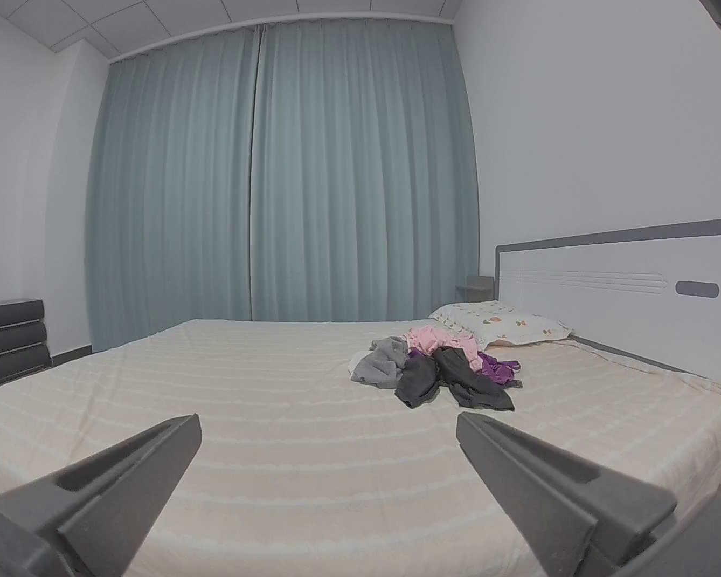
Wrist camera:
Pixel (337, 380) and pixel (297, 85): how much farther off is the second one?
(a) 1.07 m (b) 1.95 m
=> (a)
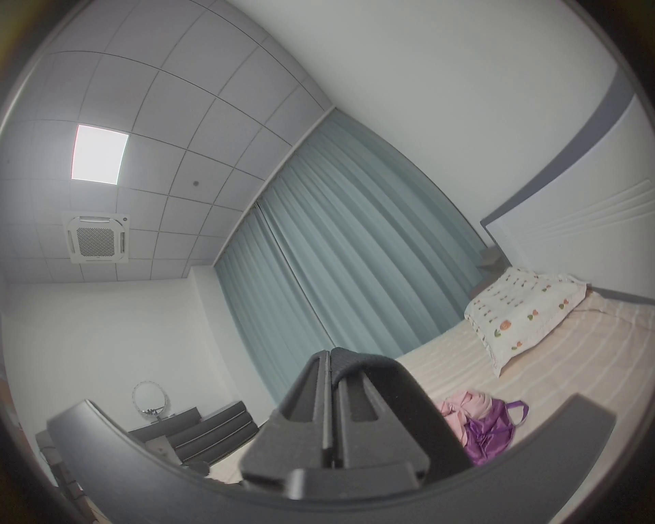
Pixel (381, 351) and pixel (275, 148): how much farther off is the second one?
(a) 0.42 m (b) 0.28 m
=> (a)
